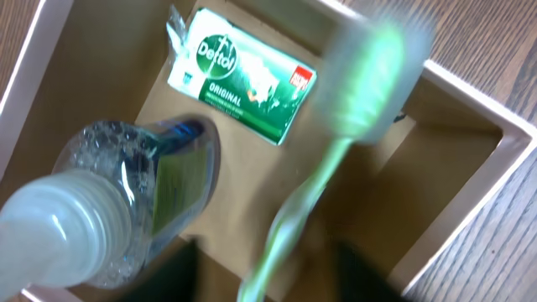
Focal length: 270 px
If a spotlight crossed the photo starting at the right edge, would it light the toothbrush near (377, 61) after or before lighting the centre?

before

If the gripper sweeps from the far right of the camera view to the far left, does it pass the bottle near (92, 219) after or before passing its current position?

after

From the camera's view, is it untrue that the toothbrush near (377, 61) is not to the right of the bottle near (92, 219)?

yes

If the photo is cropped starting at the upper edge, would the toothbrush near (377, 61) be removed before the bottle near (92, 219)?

yes

